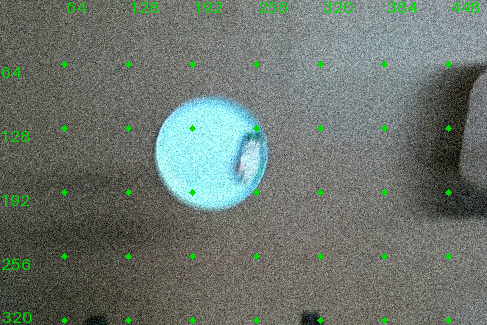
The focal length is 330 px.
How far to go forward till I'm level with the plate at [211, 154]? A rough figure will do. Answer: 40 centimetres in the pointing direction.
